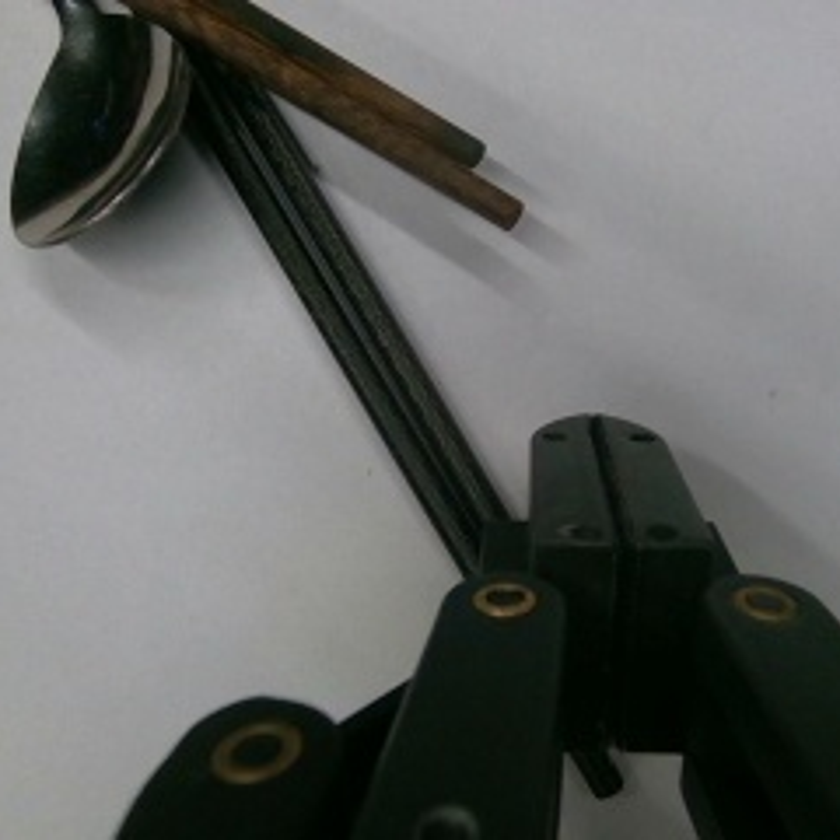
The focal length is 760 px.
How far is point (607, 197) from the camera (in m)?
0.122
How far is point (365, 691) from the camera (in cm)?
10.5
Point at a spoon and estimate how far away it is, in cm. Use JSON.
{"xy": [89, 120], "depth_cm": 10.8}
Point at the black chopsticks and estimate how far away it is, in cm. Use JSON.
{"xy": [351, 299], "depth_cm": 11.9}
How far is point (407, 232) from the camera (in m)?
0.122
